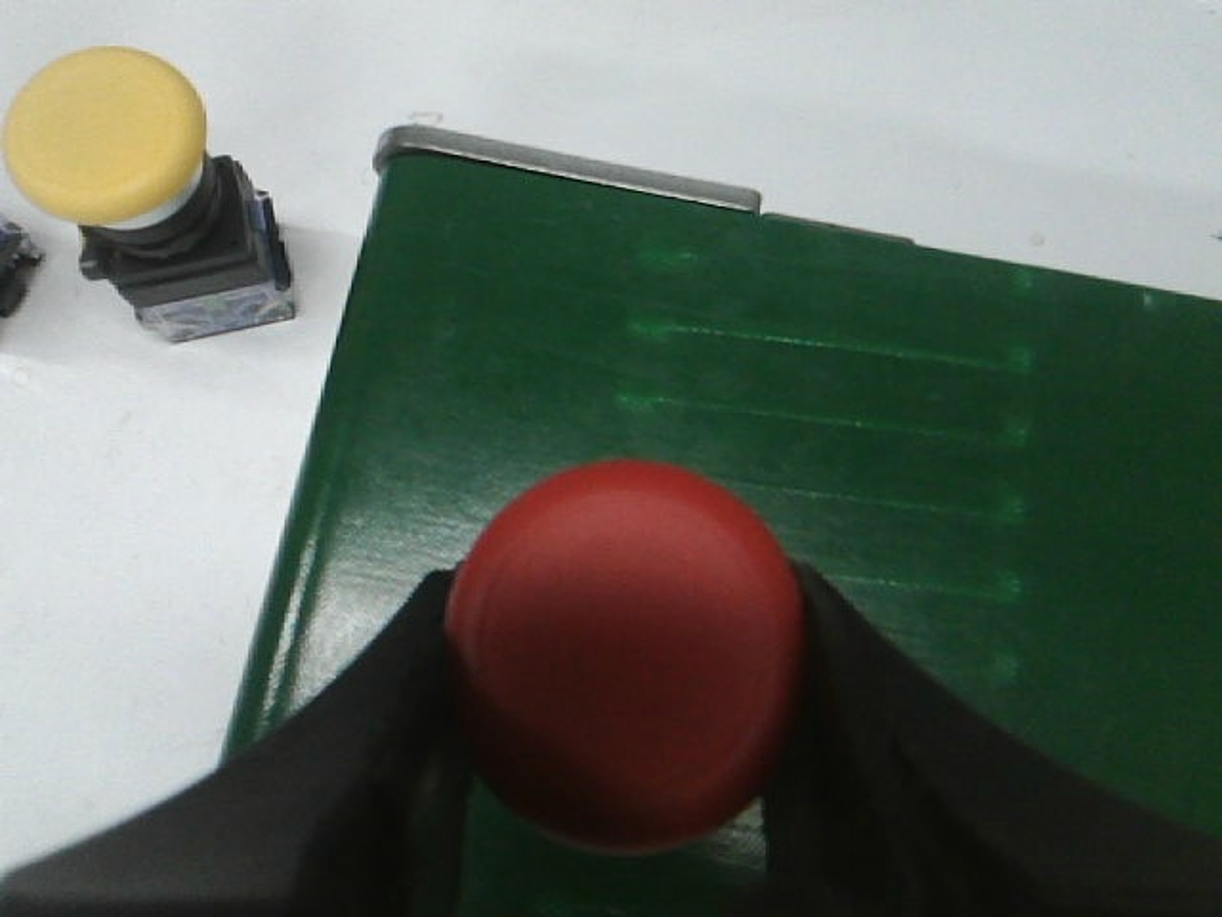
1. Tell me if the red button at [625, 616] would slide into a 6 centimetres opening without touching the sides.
yes
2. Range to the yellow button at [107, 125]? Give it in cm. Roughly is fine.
Around 19 centimetres.
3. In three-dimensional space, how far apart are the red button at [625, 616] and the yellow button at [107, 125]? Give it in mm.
The distance is about 152 millimetres.
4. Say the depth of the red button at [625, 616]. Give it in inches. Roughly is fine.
It's 4 inches away.
